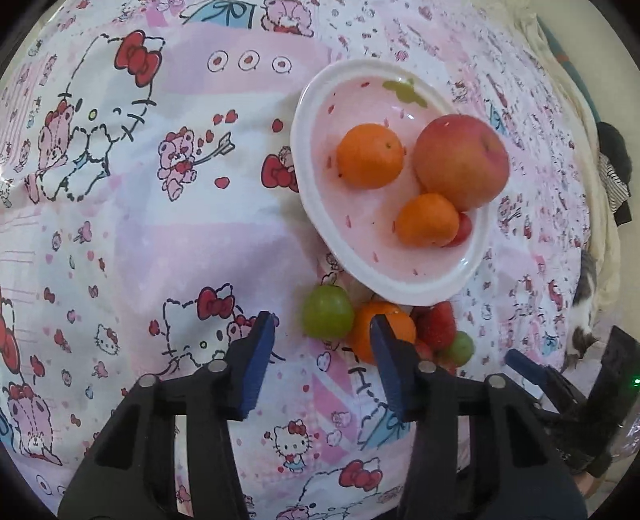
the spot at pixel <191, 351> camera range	11.7 centimeters
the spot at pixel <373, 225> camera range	17.1 centimeters
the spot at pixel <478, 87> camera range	20.4 centimeters
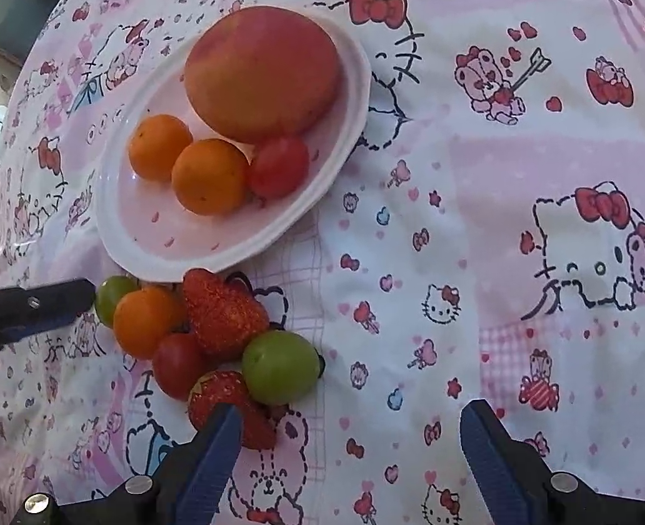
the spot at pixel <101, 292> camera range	21.1 centimeters
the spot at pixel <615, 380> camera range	10.4 centimeters
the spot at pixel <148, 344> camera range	18.2 centimeters
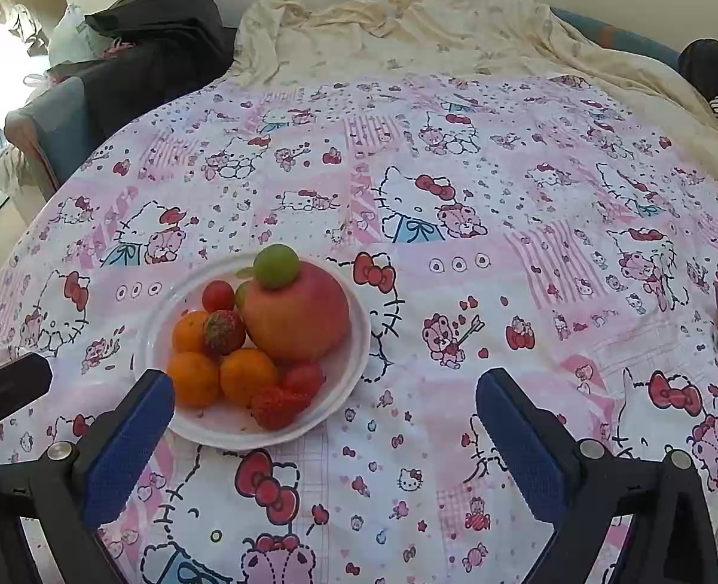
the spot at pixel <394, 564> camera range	17.3 centimeters
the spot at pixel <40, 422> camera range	21.6 centimeters
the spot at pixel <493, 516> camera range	18.3 centimeters
